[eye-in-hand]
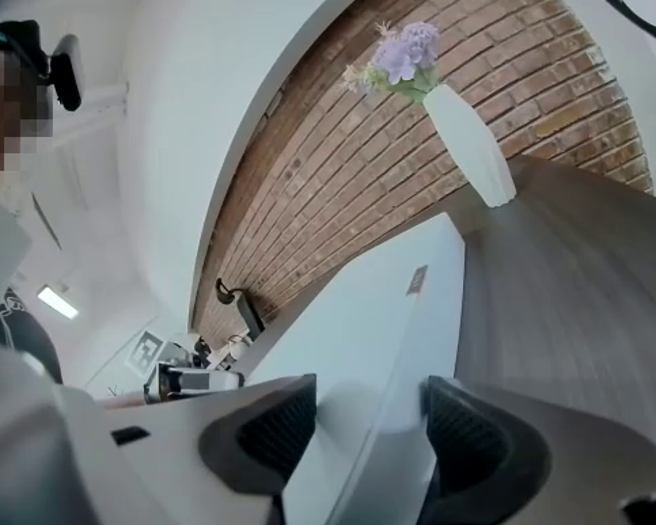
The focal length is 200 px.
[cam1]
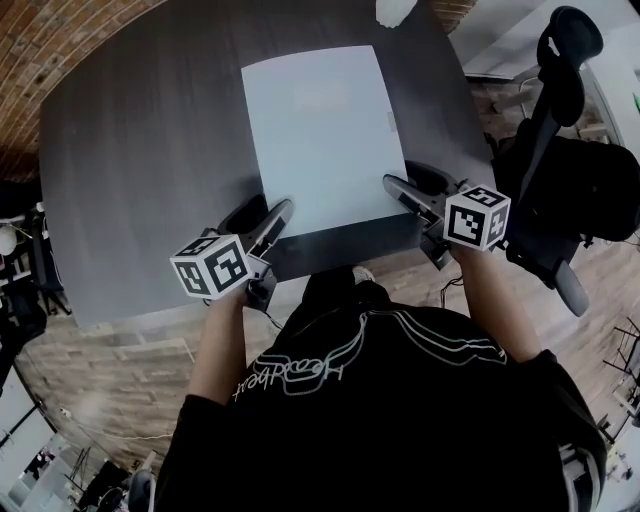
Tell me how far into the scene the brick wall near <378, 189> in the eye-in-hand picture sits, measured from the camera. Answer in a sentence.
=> The camera is 0.686 meters from the brick wall near <378, 189> in the eye-in-hand picture.
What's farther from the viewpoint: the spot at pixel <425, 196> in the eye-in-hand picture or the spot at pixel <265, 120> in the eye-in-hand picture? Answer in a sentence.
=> The spot at pixel <265, 120> in the eye-in-hand picture lies farther out.
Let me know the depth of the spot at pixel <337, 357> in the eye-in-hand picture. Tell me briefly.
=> 0.120 meters.
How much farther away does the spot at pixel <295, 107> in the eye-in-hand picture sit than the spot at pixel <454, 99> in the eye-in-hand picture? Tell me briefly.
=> Roughly 0.464 meters.
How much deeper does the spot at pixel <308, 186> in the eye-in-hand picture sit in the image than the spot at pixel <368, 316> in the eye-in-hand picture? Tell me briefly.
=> 0.703 meters.
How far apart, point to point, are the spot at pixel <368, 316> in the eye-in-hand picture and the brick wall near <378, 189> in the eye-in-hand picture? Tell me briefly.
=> About 0.646 meters, straight-line.
